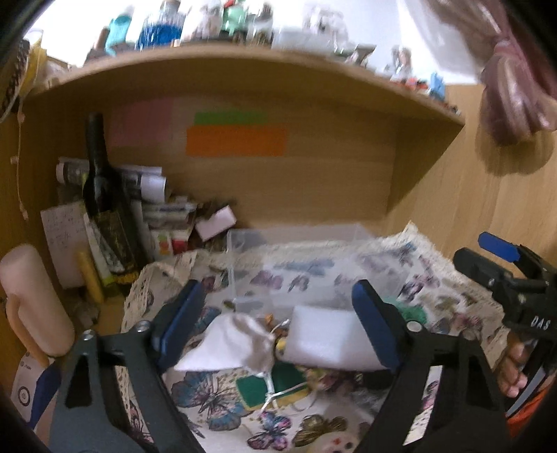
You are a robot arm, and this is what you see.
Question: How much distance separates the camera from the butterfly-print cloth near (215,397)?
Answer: About 0.163m

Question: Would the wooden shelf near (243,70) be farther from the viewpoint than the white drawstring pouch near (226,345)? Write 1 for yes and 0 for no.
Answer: 1

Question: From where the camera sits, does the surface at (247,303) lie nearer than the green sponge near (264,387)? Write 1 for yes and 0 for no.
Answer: 0

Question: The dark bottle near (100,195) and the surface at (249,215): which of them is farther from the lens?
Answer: The surface at (249,215)

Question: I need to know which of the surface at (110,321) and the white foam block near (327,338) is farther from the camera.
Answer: The surface at (110,321)

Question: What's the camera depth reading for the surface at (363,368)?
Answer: About 0.166m

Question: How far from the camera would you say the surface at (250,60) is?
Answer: About 0.183m

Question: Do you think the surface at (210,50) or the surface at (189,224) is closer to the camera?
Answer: The surface at (210,50)

